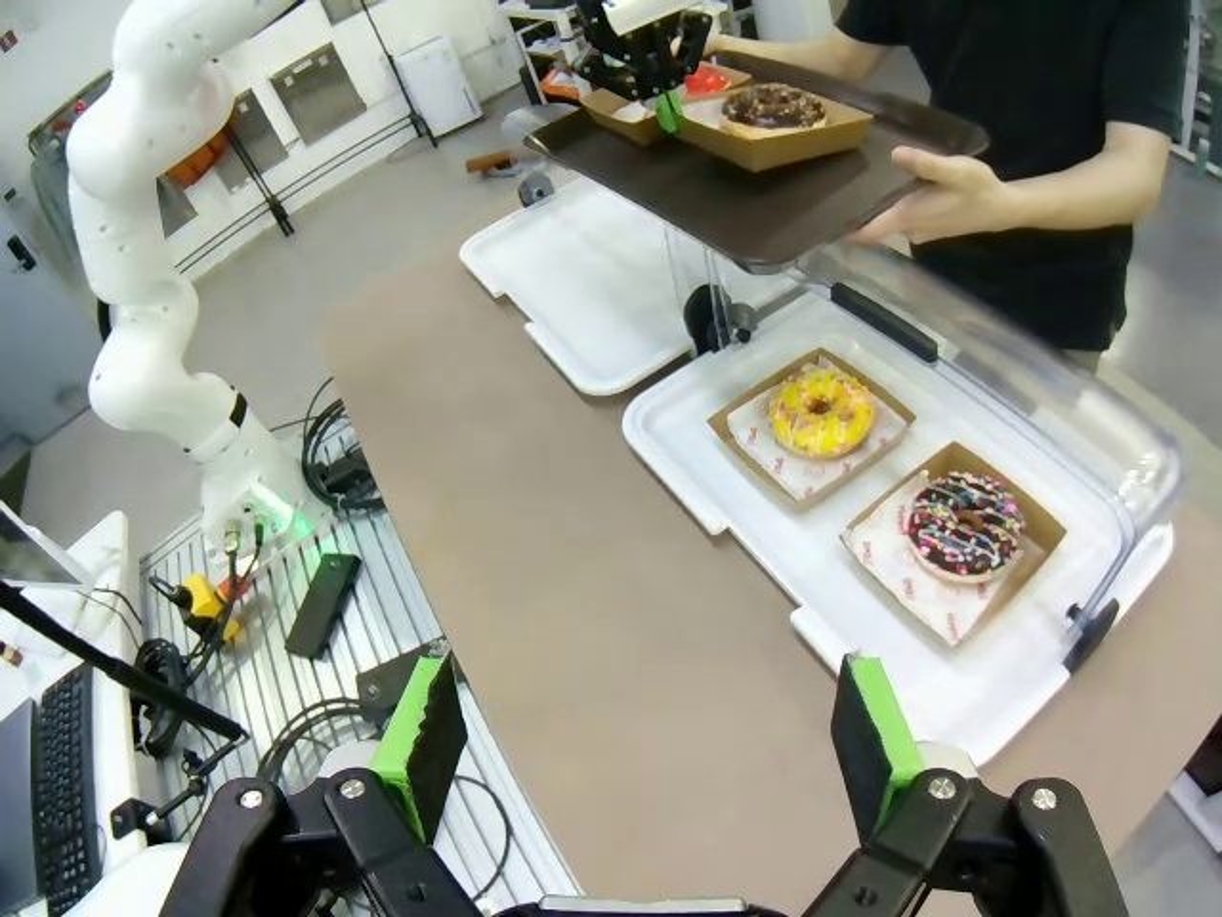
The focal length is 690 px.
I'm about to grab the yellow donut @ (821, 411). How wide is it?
approximately 9.4 centimetres
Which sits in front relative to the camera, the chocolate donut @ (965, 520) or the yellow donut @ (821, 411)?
the chocolate donut
